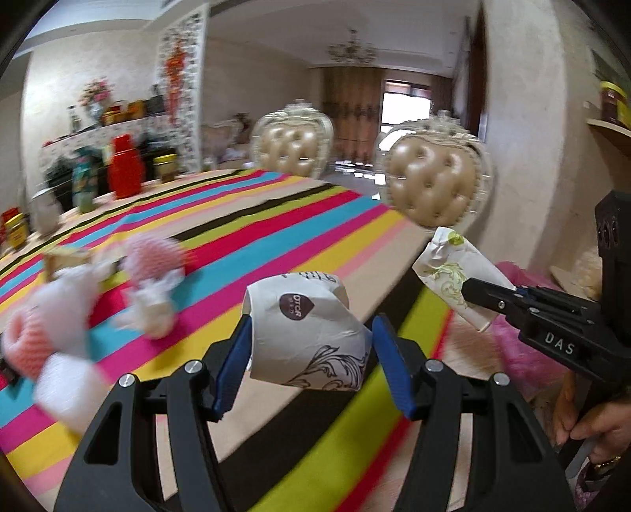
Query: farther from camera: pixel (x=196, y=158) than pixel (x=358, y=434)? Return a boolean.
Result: True
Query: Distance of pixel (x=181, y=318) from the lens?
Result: Approximately 247 millimetres
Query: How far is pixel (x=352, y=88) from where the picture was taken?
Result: Approximately 4412 millimetres
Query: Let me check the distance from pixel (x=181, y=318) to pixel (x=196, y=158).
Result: Approximately 2436 millimetres
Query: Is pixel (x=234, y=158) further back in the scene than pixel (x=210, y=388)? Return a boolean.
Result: True
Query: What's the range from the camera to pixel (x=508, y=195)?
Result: Approximately 621 millimetres
